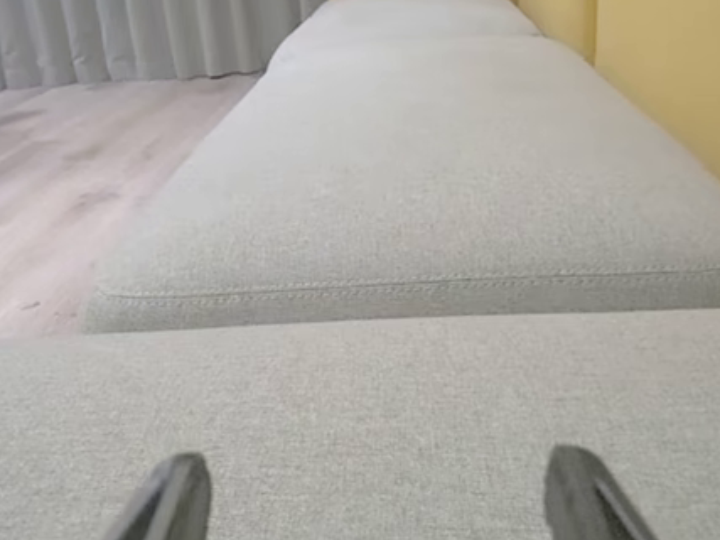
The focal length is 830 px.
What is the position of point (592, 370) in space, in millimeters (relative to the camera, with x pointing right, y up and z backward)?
(106, -46, -375)

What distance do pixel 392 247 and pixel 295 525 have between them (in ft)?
1.229

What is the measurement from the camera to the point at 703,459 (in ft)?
0.978

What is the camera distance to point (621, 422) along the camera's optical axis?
32.6 centimetres

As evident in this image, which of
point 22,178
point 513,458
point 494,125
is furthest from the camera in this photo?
point 22,178

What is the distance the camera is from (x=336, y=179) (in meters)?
0.737

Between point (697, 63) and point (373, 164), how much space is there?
1.374 feet

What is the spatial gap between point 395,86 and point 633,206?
50.7cm

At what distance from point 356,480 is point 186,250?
39.6cm

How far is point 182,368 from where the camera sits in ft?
1.317

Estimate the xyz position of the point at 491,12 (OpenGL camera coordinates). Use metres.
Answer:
(0.286, 0.549, -1.914)

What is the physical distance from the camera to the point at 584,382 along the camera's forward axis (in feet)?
1.185

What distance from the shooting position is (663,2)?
3.639 feet

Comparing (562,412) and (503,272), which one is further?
(503,272)

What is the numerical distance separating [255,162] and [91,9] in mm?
3194

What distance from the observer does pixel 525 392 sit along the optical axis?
1.168 ft

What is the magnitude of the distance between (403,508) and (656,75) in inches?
38.38

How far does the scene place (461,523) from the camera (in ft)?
0.882

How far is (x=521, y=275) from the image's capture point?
23.60 inches

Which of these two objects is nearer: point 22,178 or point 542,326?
point 542,326

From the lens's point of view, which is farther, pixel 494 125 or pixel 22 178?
pixel 22 178

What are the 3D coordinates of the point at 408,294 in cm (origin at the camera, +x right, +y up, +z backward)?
(3.5, -1.8, -60.5)

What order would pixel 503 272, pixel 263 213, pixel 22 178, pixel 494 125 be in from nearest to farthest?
pixel 503 272, pixel 263 213, pixel 494 125, pixel 22 178
